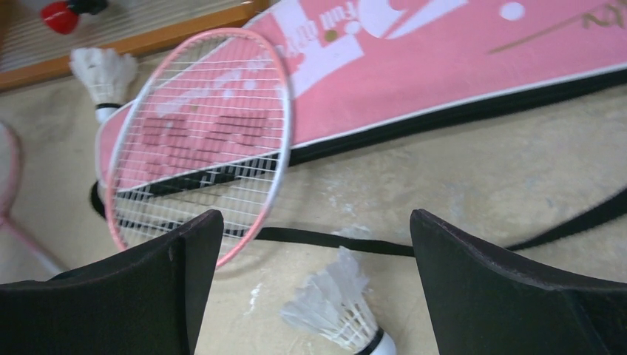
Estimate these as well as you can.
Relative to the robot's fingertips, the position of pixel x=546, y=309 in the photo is lower.
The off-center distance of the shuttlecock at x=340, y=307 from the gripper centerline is 15 mm to the right.
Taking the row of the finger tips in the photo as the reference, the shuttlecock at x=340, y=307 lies below it.
